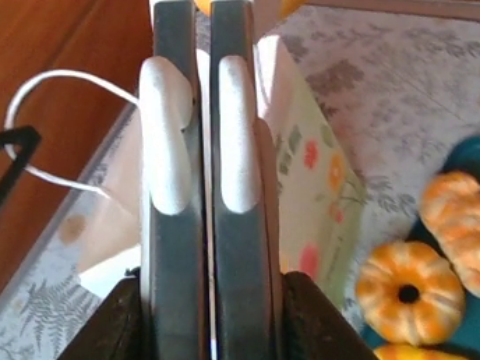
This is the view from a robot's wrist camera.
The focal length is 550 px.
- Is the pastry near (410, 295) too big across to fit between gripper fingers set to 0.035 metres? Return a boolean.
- true
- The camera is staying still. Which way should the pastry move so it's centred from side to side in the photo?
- left
